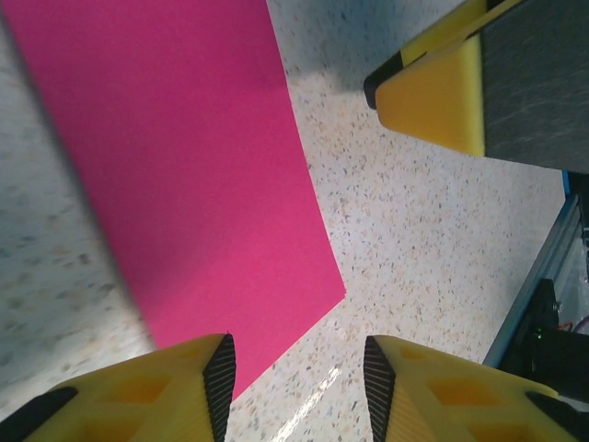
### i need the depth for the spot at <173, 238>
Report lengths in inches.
5.1

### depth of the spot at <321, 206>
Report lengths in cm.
18.0

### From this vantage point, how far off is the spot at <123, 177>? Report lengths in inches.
4.6

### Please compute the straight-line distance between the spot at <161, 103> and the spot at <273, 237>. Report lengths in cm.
7.0

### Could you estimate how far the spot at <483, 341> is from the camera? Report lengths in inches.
12.3

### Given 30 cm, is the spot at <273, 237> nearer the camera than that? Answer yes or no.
Yes

